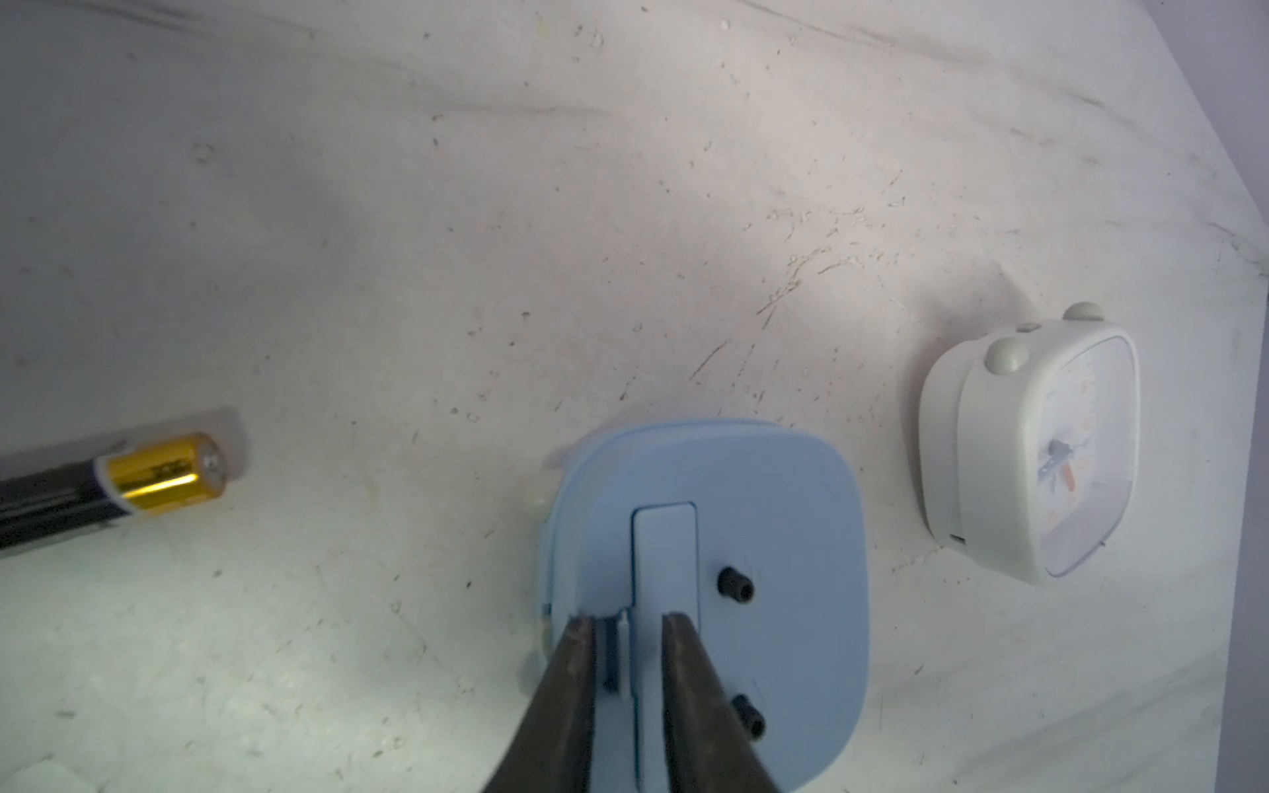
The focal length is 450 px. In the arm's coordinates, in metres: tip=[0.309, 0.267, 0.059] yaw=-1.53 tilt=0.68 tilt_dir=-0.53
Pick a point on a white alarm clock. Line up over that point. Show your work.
White alarm clock: pixel (1028, 394)
Going straight down, the gripper lands at: (628, 639)
Offset right in the image: about 0.146 m
Offset up in the image: about 0.054 m
Image right, in the arm's axes = (cos(yaw), sin(yaw)) = (cos(-1.53), sin(-1.53)) = (0.041, -0.999)
Image up, in the arm's axes = (-sin(yaw), cos(yaw)) = (0.999, 0.041)
Move = offset right * image right + offset up * image up = 0.146 * (0.041, -0.999) + 0.054 * (0.999, 0.041) = (0.060, -0.144) m
New position = tip + move = (0.309, 0.267) + (0.060, -0.144) = (0.369, 0.123) m
Distance to move = sqrt(0.060^2 + (-0.144)^2) = 0.156 m
Lined up to begin with (within 0.02 m)? 0.156 >= 0.02, so no
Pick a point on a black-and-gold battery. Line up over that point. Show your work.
Black-and-gold battery: pixel (169, 474)
Going straight down, the gripper lands at: (628, 639)
Offset right in the image: about -0.089 m
Offset up in the image: about 0.034 m
Image right, in the arm's axes = (cos(yaw), sin(yaw)) = (cos(-1.53), sin(-1.53)) = (0.041, -0.999)
Image up, in the arm's axes = (-sin(yaw), cos(yaw)) = (0.999, 0.041)
Move = offset right * image right + offset up * image up = -0.089 * (0.041, -0.999) + 0.034 * (0.999, 0.041) = (0.030, 0.090) m
New position = tip + move = (0.309, 0.267) + (0.030, 0.090) = (0.339, 0.357) m
Distance to move = sqrt(0.030^2 + 0.090^2) = 0.095 m
Lined up to begin with (within 0.02 m)? 0.095 >= 0.02, so no
